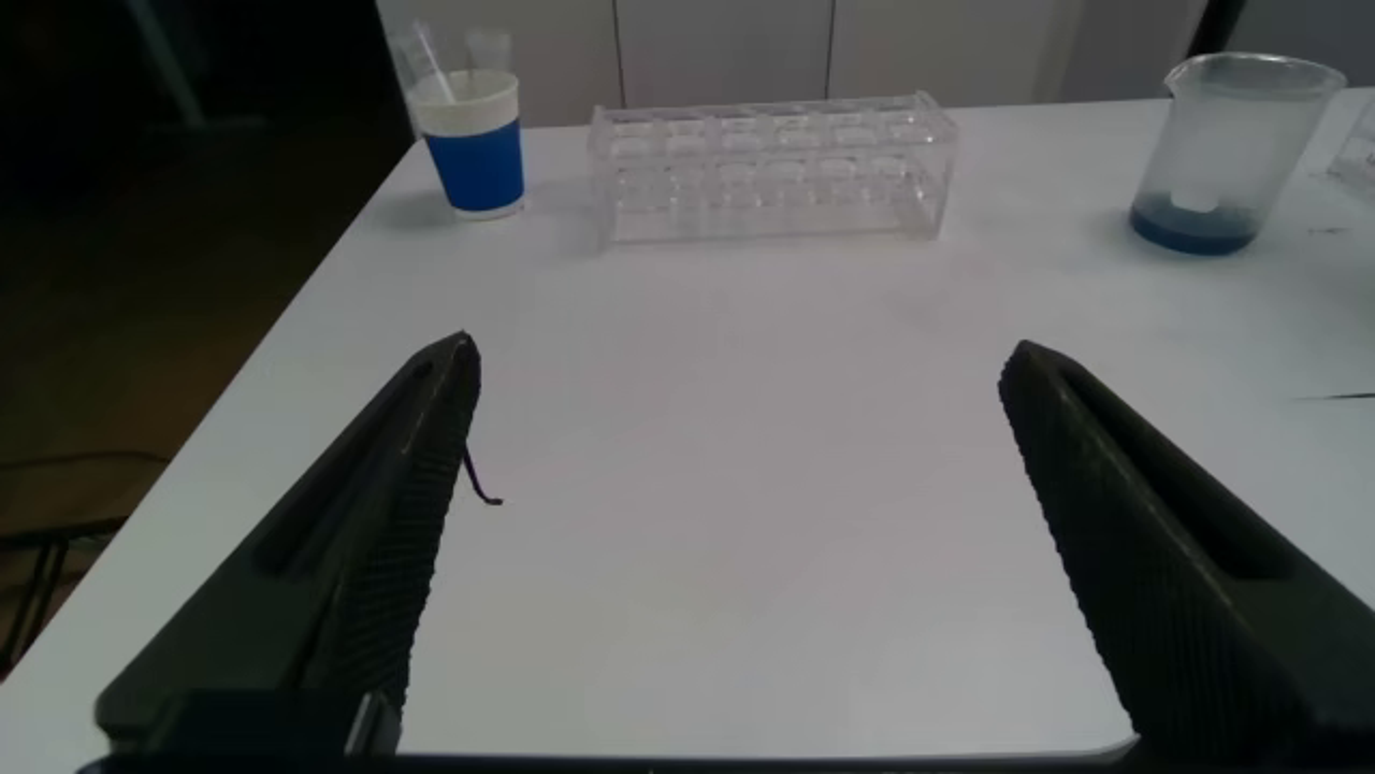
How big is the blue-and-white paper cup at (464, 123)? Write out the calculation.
Actual size ≈ 10.7 cm
Edge pixels: (461, 70), (471, 218)
Size in the image = √((471 − 461)² + (218 − 70)²) = 148 px
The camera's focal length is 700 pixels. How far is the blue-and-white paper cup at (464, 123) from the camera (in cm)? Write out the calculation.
Distance from the camera = focal length × actual size ÷ size in the image = 700 × 10.7 ÷ 148 = 50.6 cm
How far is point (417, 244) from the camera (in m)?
0.51
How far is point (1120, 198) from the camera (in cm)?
51.1
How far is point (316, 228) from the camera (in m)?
2.24
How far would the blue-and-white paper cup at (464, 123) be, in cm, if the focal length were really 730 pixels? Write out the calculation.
Distance from the camera = focal length × actual size ÷ size in the image = 730 × 10.7 ÷ 148 = 52.8 cm
